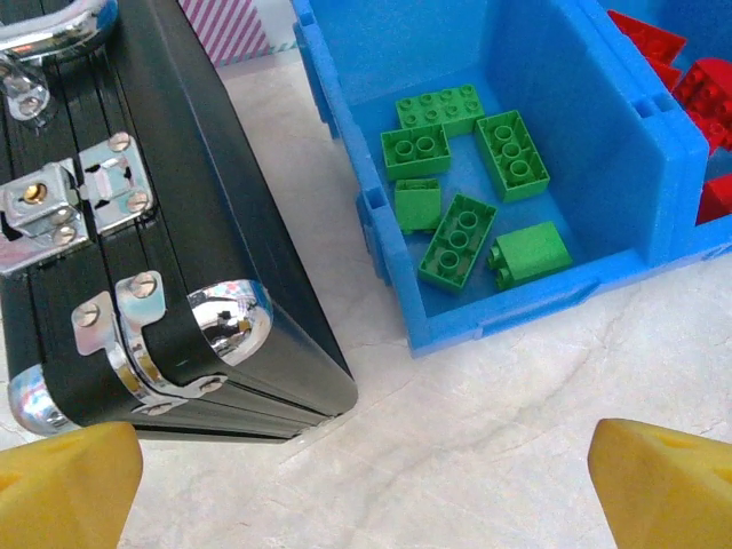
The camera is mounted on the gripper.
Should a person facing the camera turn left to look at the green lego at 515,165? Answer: Yes.
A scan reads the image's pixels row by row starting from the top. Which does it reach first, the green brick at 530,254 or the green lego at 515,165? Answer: The green lego.
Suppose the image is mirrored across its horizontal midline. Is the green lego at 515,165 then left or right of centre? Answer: Right.
